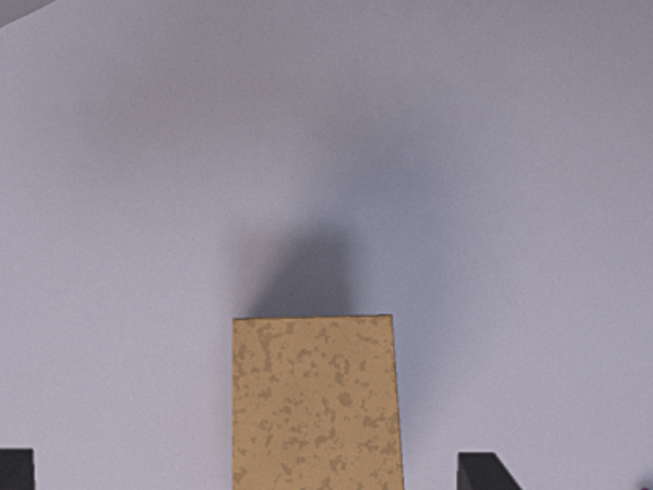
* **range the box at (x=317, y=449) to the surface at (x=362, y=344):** 31mm
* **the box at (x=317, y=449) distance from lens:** 190mm
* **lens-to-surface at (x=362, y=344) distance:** 198mm
